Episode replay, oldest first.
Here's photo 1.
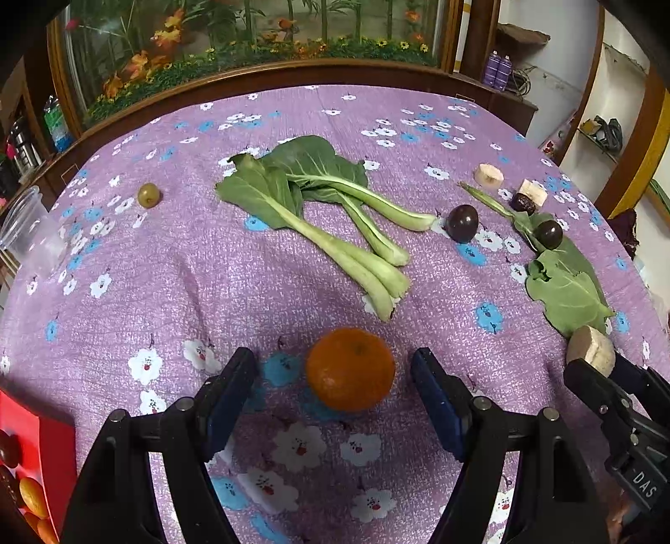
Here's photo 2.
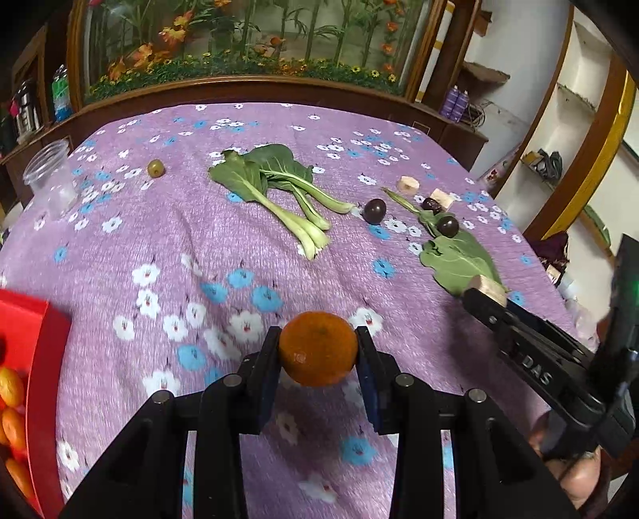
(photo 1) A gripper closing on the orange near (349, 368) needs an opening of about 3.6 cm.
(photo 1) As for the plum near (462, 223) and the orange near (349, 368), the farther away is the plum.
